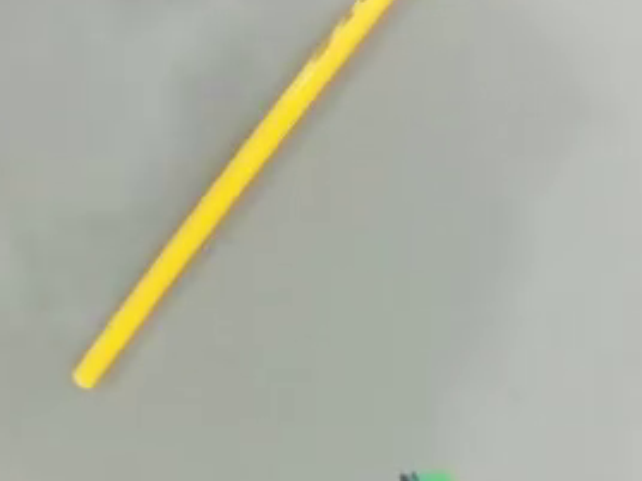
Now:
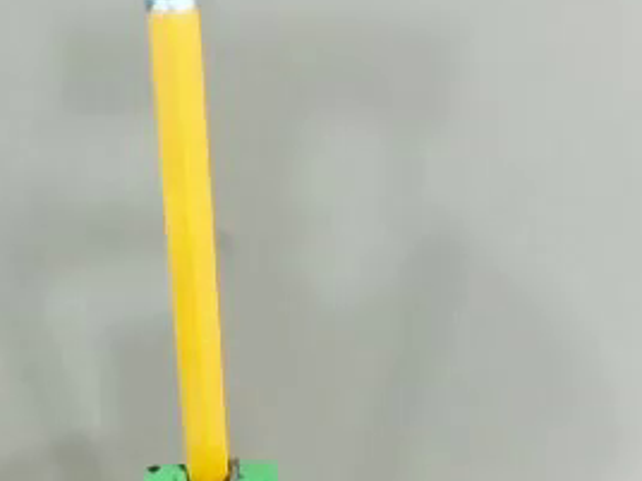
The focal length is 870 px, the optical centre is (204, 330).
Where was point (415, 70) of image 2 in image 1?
out of view
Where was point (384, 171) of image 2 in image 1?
out of view
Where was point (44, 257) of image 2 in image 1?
out of view
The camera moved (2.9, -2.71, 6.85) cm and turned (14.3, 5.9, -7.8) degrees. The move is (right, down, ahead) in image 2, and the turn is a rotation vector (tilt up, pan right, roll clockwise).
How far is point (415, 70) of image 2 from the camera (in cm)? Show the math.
Match in image 1: out of view, so can't triangulate
Estimated depth ≈ 17.0 cm
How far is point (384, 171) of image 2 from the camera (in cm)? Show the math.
Match in image 1: out of view, so can't triangulate
Estimated depth ≈ 17.4 cm
